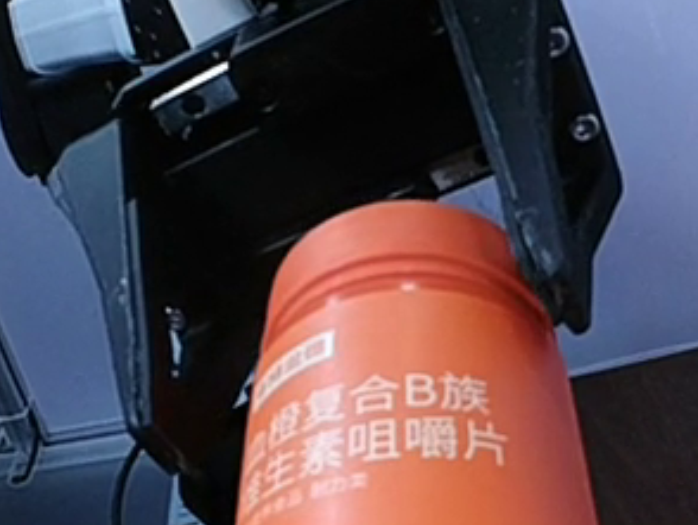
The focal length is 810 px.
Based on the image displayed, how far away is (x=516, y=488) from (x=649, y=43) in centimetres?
67.4

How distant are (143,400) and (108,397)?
0.689 meters

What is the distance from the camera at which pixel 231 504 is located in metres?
0.514

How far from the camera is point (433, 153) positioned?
0.620ft

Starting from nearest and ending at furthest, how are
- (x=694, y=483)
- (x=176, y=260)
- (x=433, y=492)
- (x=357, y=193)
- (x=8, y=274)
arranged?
(x=433, y=492) < (x=176, y=260) < (x=357, y=193) < (x=694, y=483) < (x=8, y=274)

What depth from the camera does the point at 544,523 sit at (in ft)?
0.284

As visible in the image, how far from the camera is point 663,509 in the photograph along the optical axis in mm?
566

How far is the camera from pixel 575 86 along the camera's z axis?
0.166m

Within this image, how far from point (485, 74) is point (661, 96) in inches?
24.80

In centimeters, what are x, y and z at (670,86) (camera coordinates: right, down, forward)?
(29.4, -16.4, 69.1)

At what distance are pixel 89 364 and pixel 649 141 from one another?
1.894ft

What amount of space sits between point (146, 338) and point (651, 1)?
647mm

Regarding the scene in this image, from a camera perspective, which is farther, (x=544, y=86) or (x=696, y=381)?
(x=696, y=381)

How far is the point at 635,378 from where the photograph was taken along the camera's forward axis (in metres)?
0.719

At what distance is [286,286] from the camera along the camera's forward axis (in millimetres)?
128

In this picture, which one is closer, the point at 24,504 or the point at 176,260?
the point at 176,260

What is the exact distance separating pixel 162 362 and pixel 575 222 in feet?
0.270

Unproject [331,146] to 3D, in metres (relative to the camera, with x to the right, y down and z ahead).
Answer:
(-0.004, -0.027, 0.186)

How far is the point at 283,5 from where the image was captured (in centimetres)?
17.9

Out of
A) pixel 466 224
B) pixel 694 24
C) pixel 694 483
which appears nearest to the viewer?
pixel 466 224

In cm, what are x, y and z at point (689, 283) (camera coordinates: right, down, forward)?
(35.1, 2.1, 78.1)

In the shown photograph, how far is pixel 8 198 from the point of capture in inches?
26.81

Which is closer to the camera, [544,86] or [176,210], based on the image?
[544,86]
